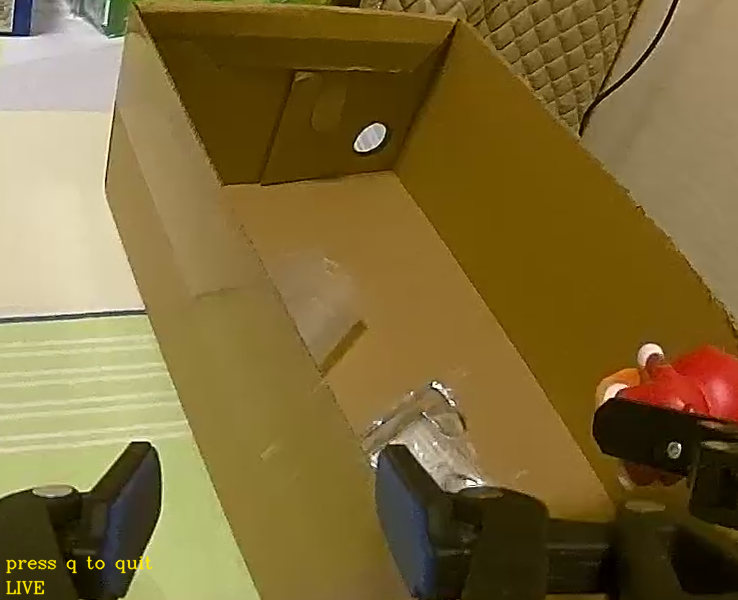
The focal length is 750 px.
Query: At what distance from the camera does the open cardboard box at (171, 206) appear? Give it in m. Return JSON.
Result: {"result_m": 0.307}
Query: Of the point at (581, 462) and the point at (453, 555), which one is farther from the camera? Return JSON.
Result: {"result": "point at (581, 462)"}
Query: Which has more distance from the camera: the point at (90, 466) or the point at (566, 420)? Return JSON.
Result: {"result": "point at (566, 420)"}
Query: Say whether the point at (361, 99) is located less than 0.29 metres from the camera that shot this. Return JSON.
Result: {"result": false}
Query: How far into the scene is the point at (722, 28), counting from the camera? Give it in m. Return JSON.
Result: {"result_m": 0.777}
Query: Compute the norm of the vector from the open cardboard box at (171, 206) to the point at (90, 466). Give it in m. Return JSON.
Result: {"result_m": 0.119}
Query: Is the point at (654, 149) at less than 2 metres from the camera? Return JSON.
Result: {"result": true}
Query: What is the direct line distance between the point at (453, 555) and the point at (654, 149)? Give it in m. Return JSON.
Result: {"result_m": 0.901}
